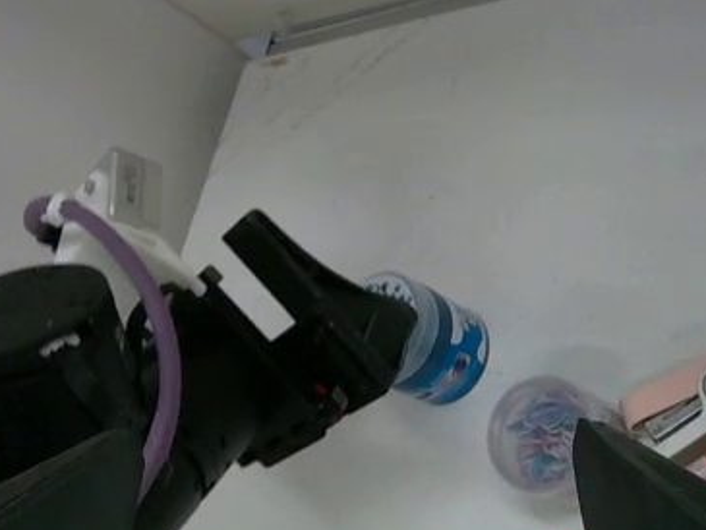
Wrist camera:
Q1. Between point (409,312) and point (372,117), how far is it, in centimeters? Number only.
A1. 27.1

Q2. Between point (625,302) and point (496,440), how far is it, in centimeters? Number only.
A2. 10.8

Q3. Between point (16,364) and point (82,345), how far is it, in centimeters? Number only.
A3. 1.9

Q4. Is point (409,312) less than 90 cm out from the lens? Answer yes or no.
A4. Yes.

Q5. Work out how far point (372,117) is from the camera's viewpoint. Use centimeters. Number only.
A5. 62.6

